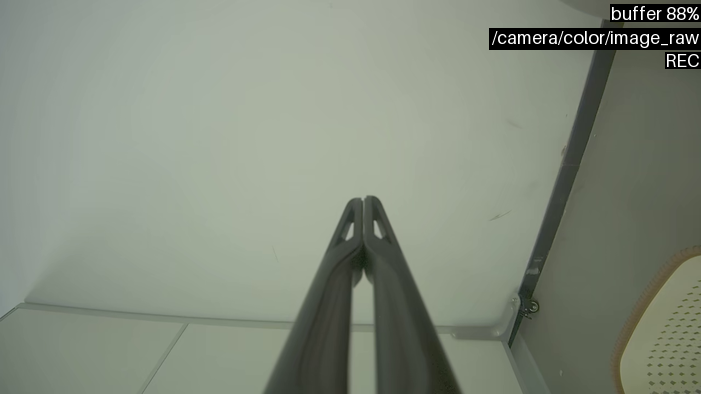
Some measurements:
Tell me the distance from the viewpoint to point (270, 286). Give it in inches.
39.0
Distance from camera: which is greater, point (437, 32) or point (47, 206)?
point (47, 206)
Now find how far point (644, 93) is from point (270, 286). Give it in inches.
44.6
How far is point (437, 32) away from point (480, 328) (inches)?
40.0
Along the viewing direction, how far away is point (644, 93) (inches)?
20.6
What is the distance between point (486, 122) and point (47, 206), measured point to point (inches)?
54.3
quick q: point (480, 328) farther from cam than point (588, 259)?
yes
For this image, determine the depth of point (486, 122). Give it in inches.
26.6
